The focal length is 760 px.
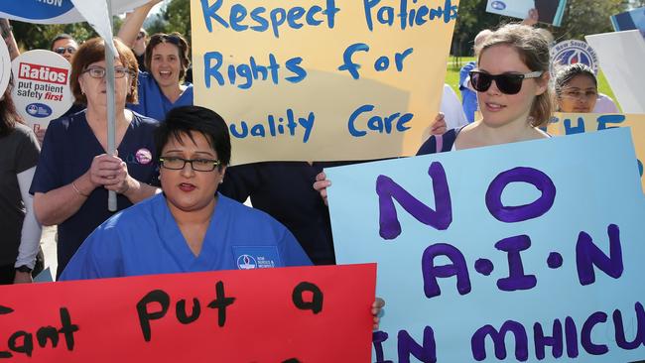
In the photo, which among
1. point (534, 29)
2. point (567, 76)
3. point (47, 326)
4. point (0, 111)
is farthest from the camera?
point (567, 76)

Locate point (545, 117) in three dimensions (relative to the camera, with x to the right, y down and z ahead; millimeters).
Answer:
(850, -244, 2908)

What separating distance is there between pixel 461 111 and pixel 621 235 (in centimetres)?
288

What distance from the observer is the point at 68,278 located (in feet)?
8.20

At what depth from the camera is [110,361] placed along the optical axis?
2252mm

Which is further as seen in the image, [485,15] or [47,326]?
[485,15]

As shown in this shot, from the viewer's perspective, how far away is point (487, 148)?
261 centimetres

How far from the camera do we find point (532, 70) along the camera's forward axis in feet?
9.00

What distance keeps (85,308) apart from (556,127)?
9.98 feet

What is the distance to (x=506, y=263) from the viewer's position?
2607 mm

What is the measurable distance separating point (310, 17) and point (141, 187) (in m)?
0.99

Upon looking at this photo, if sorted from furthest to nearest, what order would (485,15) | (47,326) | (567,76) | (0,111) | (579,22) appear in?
1. (485,15)
2. (579,22)
3. (567,76)
4. (0,111)
5. (47,326)

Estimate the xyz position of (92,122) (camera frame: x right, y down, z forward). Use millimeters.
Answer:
(-984, -253, 3266)

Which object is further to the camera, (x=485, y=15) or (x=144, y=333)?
(x=485, y=15)

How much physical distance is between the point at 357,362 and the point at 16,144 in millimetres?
1983

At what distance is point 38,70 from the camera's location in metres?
5.81

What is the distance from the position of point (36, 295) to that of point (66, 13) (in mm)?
1509

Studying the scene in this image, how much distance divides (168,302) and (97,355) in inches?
10.0

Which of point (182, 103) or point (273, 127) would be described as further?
point (182, 103)

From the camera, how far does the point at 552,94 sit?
9.71ft

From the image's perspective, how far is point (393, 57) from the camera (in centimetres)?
321

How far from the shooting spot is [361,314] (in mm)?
2400

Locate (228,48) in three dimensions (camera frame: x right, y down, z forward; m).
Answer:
(-0.38, -0.55, 3.12)
